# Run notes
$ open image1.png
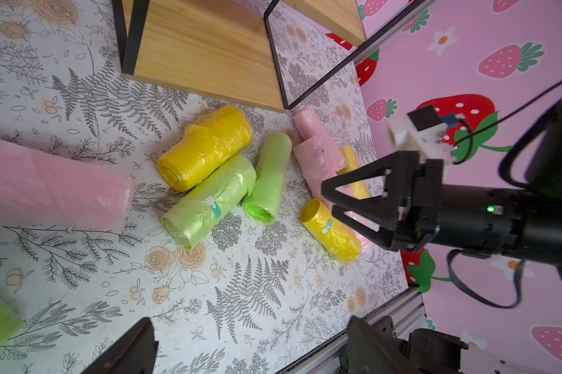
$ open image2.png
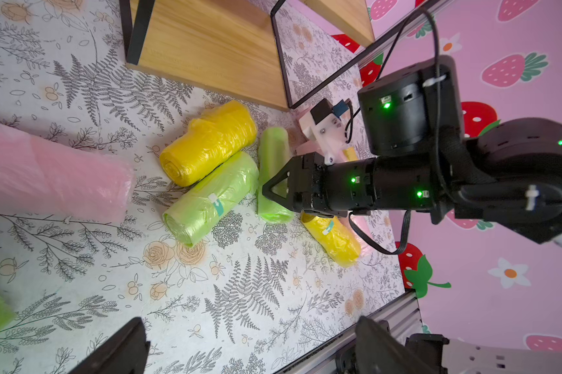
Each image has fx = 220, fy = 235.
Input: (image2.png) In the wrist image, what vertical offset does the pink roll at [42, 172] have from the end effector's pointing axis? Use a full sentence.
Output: Seen from the wrist camera, the pink roll at [42, 172] sits off the gripper axis vertically, at 3.1 cm up.
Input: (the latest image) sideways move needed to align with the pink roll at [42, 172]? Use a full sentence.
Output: The sideways correction needed to align the end effector with the pink roll at [42, 172] is 16.5 cm left.
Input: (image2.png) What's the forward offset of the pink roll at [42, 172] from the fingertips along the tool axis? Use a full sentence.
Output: The approach-axis offset between the TCP and the pink roll at [42, 172] is 9.9 cm.
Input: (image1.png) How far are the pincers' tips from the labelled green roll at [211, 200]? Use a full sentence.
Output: The gap from the gripper tips to the labelled green roll at [211, 200] is around 18.9 cm.
